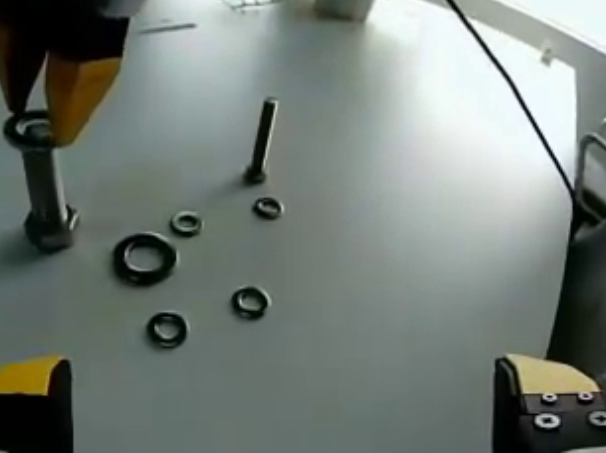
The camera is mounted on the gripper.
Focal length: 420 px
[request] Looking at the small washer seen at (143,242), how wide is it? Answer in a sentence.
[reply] A grasp on the small washer seen at (143,242) requires a jaw opening of about 34 millimeters.
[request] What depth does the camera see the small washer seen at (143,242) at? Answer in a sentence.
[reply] The camera is separated from the small washer seen at (143,242) by 225 millimeters.
